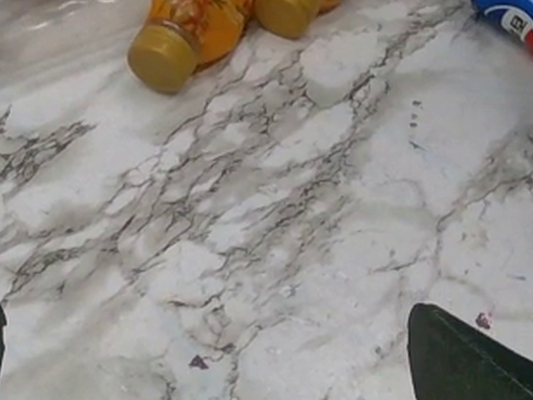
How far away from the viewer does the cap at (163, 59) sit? 41 centimetres
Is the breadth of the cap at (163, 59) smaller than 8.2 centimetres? yes
